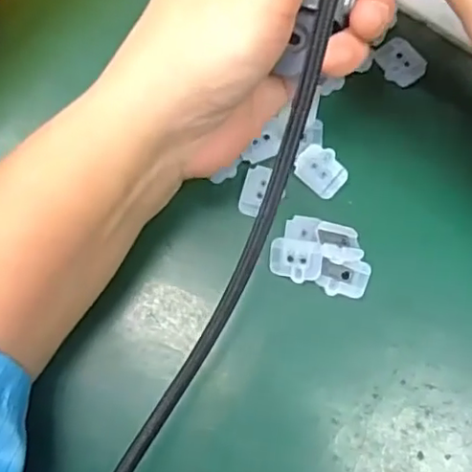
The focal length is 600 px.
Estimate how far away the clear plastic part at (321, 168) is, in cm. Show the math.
Endpoints: (300, 151), (341, 188)
Physical size ~ 2.4 cm
Size in the image = sqrt((341 - 300)**2 + (188 - 151)**2) = 55 px
Depth = focal length * physical size / size in the image = 600 * 2.4 / 55 = 26.2 cm
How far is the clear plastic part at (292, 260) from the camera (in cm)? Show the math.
Endpoints: (268, 260), (322, 260)
Physical size ~ 2.2 cm
Size in the image = 322 - 268 = 54 px
Depth = focal length * physical size / size in the image = 600 * 2.2 / 54 = 24.4 cm
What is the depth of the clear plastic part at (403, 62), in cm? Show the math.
Endpoints: (381, 44), (417, 82)
Physical size ~ 2.3 cm
Size in the image = sqrt((417 - 381)**2 + (82 - 44)**2) = 52 px
Depth = focal length * physical size / size in the image = 600 * 2.3 / 52 = 26.5 cm
